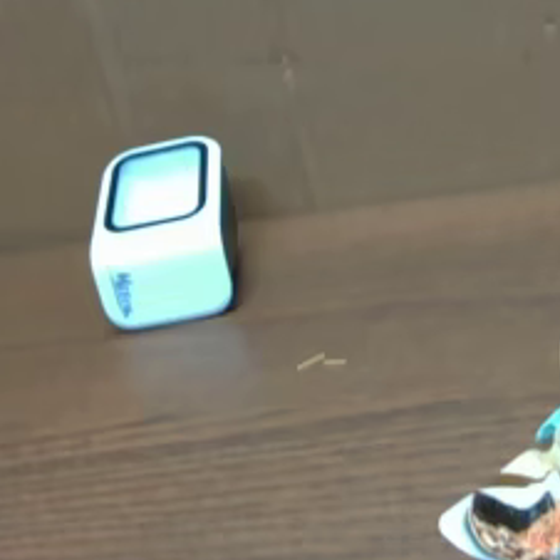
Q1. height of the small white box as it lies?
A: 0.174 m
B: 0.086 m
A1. B

